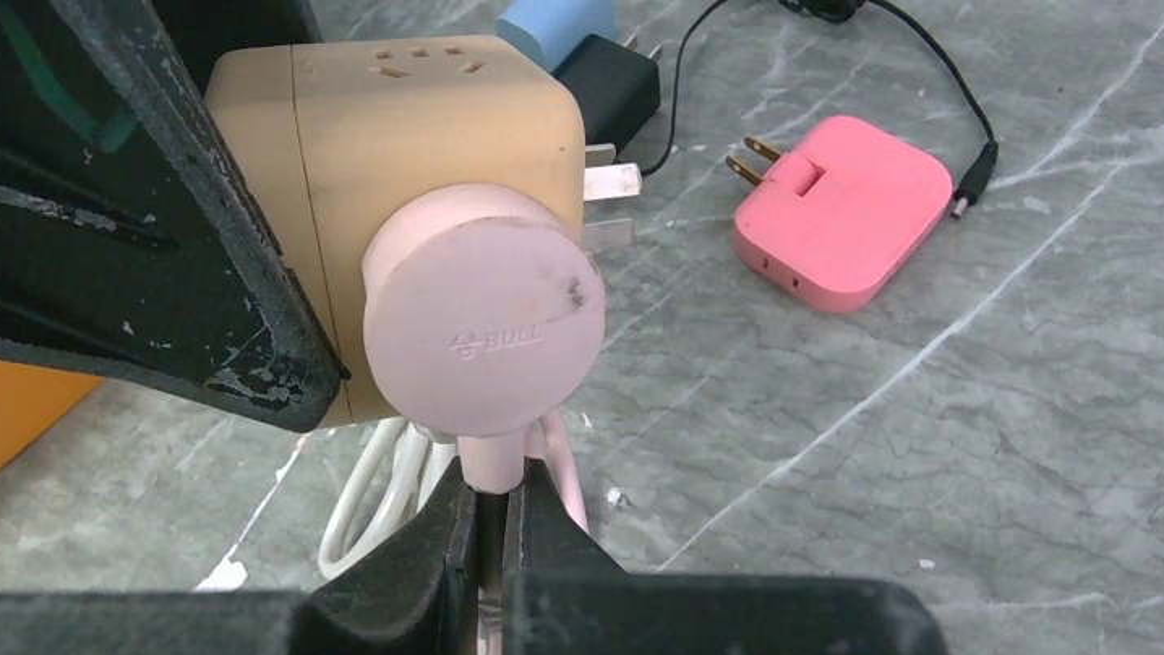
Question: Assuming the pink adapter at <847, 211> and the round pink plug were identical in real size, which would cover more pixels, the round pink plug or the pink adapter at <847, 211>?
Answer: the round pink plug

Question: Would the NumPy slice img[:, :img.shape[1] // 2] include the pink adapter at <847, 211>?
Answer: no

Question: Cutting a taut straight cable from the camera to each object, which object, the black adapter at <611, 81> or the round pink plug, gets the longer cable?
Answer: the black adapter

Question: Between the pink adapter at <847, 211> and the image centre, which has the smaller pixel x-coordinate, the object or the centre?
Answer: the centre

